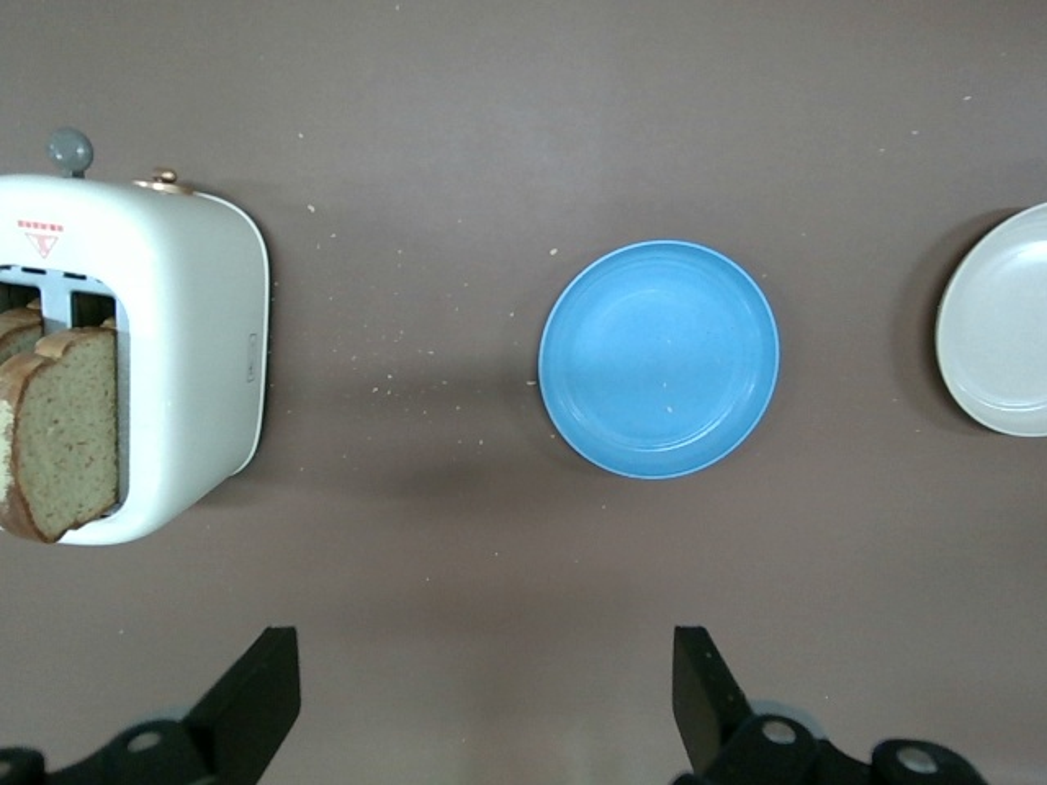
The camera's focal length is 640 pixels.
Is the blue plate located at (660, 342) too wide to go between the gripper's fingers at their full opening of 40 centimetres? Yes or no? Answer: no
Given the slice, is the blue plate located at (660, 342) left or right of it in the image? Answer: right
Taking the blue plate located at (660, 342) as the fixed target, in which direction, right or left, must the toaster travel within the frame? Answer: right
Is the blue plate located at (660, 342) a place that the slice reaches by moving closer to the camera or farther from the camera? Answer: farther
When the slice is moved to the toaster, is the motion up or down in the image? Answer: up
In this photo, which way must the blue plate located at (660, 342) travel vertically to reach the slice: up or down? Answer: down
